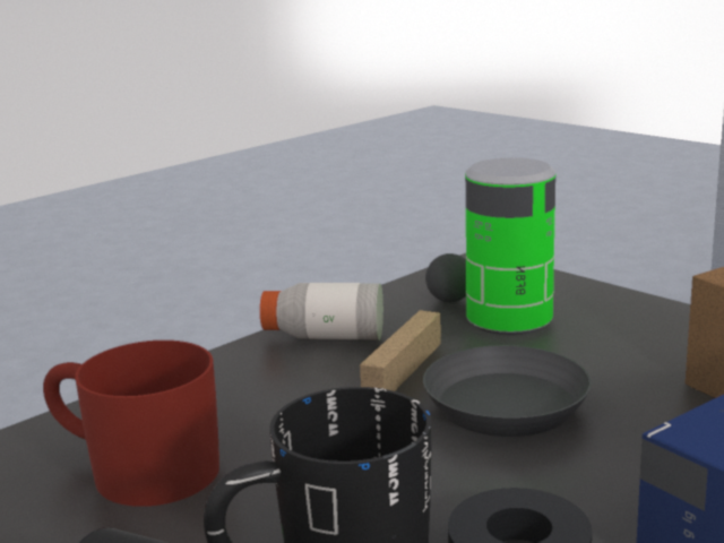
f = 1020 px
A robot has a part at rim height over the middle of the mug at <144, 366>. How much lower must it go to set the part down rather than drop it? Approx. 6.5cm.
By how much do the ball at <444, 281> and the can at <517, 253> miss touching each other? Approx. 1.0cm.
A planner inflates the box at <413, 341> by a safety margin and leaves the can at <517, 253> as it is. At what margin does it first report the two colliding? Approx. 3.7cm.
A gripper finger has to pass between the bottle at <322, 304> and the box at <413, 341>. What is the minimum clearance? Approx. 2.4cm.
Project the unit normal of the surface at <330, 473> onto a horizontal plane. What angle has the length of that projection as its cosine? Approx. 1°.
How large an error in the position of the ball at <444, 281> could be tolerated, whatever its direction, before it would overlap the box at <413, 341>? Approx. 6.6cm.
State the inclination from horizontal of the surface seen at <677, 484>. Approx. 90°.
